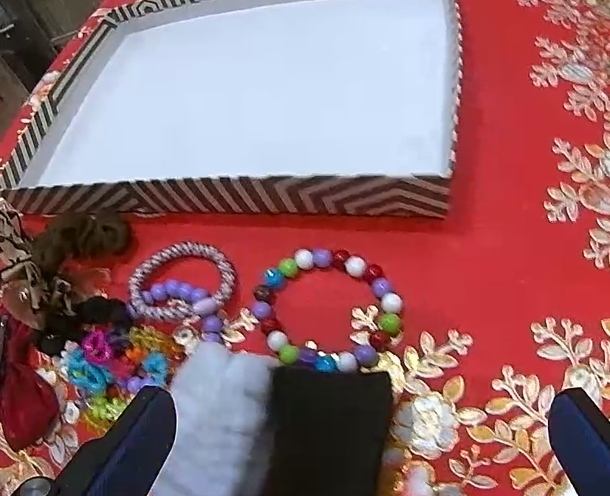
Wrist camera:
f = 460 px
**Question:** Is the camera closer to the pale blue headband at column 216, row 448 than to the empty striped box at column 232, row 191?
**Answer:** Yes

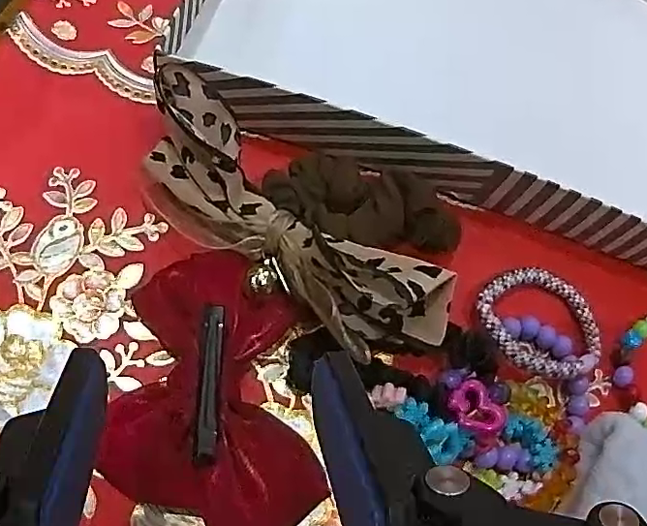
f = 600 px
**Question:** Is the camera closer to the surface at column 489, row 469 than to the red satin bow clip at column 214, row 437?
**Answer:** No

